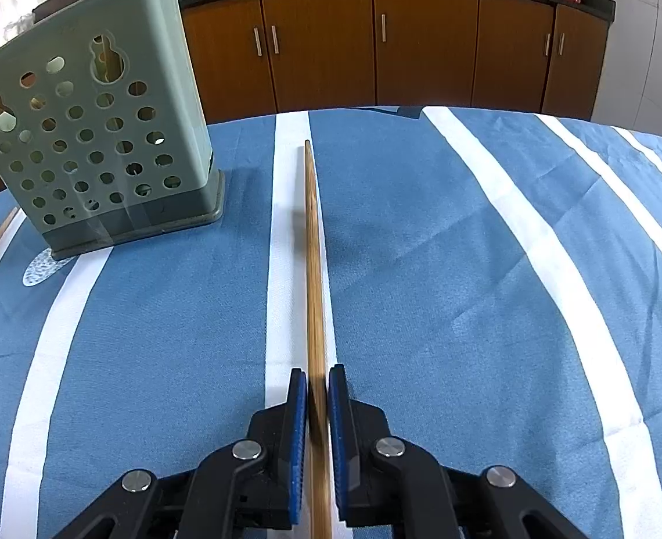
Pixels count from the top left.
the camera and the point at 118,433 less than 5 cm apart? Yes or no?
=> no
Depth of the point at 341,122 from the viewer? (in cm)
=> 27.9
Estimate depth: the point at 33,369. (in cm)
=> 13.2
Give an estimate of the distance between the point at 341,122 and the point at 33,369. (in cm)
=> 27.7
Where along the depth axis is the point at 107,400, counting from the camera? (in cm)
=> 12.4
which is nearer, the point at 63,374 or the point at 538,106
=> point at 63,374
